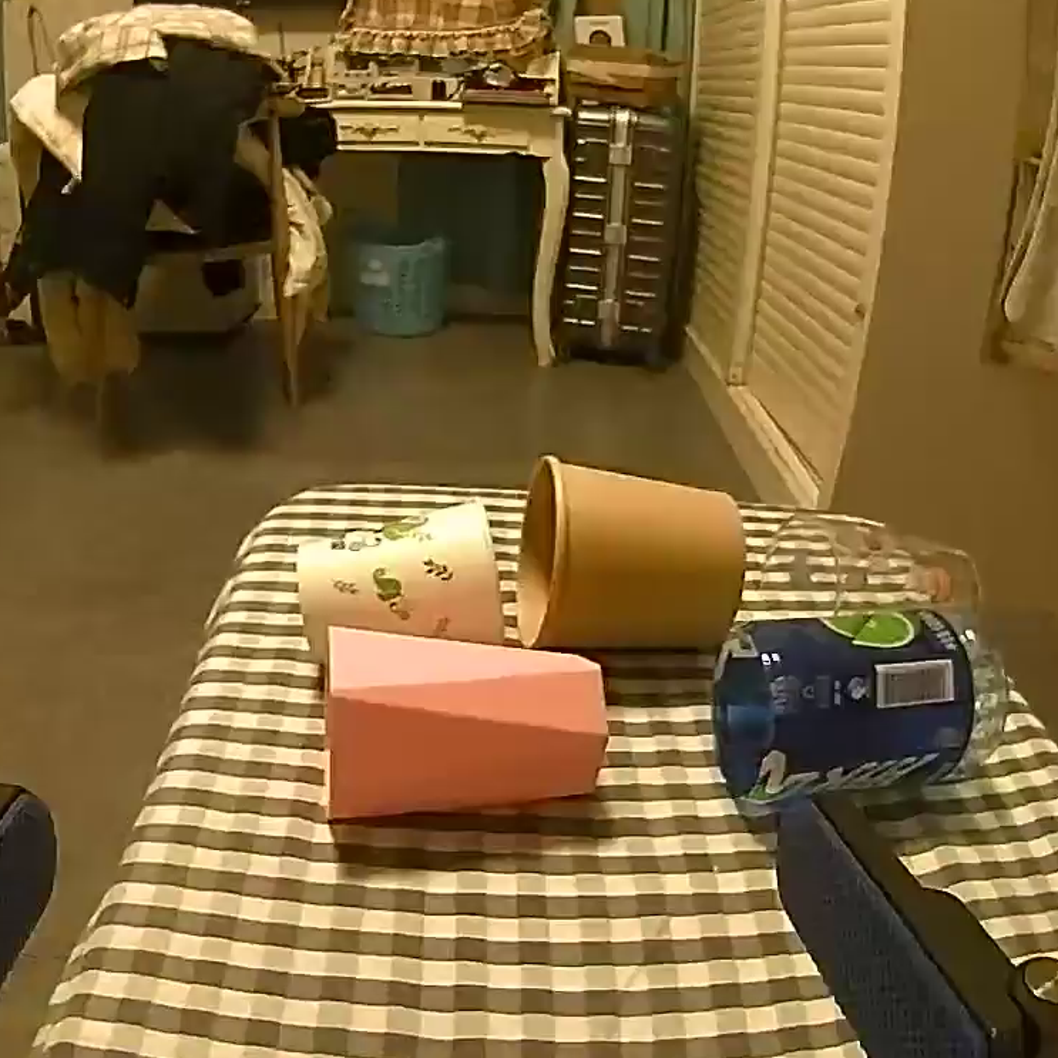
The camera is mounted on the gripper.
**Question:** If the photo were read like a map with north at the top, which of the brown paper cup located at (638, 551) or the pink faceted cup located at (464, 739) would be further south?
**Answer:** the pink faceted cup

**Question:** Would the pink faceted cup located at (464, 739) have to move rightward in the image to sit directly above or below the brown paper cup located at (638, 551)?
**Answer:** yes

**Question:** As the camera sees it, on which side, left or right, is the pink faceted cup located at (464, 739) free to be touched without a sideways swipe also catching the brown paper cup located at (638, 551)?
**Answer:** left

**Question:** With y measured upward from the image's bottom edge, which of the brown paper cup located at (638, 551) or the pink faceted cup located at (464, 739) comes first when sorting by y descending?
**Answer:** the brown paper cup

